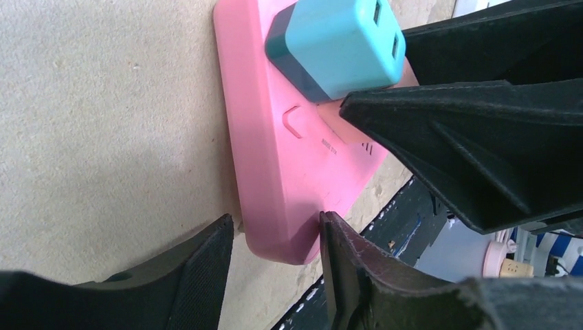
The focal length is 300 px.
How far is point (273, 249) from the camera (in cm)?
14.0
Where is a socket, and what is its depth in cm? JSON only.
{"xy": [304, 173], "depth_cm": 14.5}
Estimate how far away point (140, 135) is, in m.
0.128
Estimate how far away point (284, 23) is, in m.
0.119
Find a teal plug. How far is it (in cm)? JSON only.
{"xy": [335, 44], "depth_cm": 11.0}
